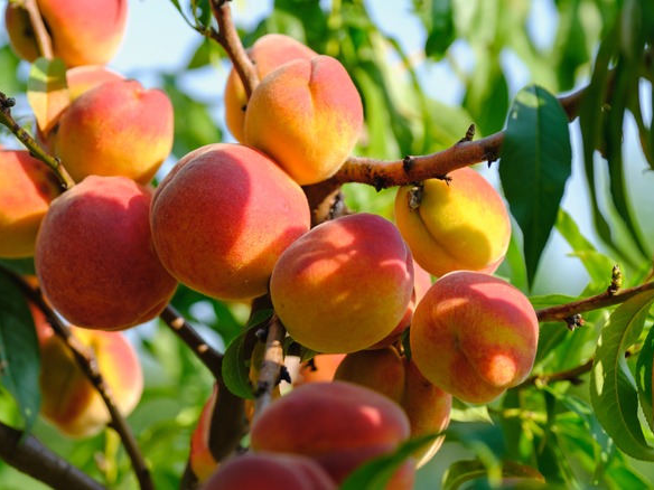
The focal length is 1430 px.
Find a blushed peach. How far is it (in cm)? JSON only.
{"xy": [226, 219], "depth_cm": 71.6}
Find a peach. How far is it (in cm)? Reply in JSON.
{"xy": [334, 427], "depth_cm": 57.5}
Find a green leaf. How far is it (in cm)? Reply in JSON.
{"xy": [534, 168], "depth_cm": 64.1}
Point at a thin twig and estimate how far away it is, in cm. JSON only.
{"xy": [1, 111], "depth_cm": 74.5}
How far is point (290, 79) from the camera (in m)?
0.77
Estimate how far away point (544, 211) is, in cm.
63.4
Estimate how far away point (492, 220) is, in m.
0.76
